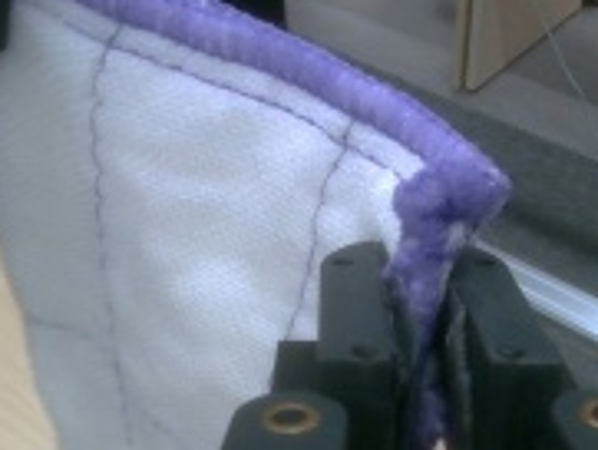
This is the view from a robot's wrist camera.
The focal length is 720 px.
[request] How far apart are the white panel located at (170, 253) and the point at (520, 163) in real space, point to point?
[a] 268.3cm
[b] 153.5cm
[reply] [b]
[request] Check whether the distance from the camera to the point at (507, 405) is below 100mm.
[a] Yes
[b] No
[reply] [a]
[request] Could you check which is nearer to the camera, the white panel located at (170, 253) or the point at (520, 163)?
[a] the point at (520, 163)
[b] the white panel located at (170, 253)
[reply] [b]
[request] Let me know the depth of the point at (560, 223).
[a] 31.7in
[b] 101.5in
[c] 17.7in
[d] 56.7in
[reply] [d]
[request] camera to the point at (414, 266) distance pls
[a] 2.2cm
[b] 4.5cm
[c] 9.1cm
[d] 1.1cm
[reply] [c]
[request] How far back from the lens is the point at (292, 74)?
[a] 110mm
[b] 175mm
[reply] [a]
